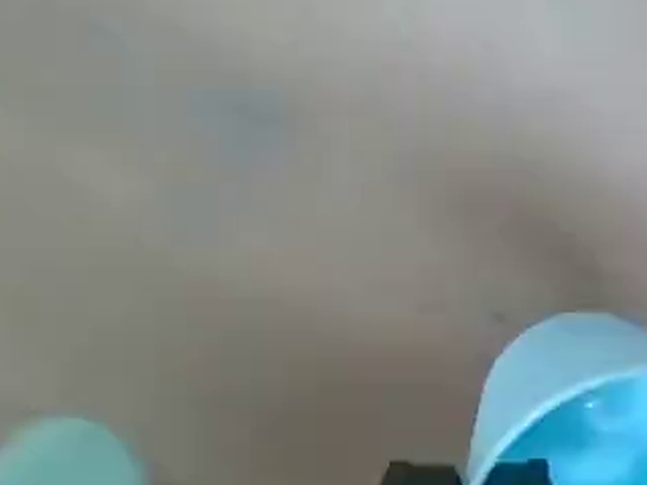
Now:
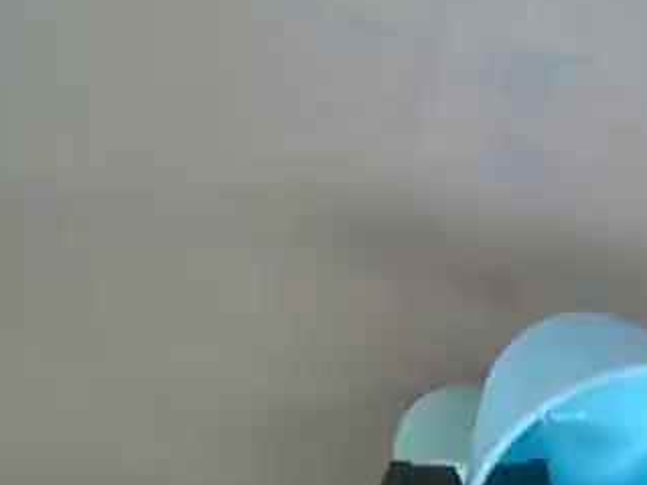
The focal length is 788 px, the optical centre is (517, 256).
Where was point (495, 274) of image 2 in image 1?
[139, 320]
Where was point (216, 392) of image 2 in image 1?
out of view
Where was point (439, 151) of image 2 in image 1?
[108, 172]
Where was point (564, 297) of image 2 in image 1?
[207, 366]
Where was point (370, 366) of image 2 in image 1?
out of view
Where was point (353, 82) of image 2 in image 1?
[33, 69]
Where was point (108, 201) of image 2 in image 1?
out of view
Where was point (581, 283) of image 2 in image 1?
[227, 357]
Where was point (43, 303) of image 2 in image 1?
out of view
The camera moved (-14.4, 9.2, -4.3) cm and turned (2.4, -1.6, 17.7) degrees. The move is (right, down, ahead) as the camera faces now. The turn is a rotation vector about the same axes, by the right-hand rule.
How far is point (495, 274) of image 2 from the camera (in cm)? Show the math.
Match in image 1: (139, 320)
Lens distortion: small
Corrected for the turn = (139, 320) rotated by (-2.4, 1.6, -17.7) degrees = (205, 460)
Disparity in x = 205 − 495 = -290 px
Pixels from centre = 205 − 517 = -312 px
Depth = (focal length × move right − pixels from centre × move ahead) ÷ disparity = (788 × (-14.4) − (-312) × (-4.3)) ÷ (-290) = (-11347.2 − 1341.6) ÷ (-290) = -12688.8 ÷ (-290) = 43.8 cm
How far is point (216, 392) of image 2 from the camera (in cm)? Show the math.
Match in image 1: out of view, so can't triangulate
Depth ≈ 44.6 cm
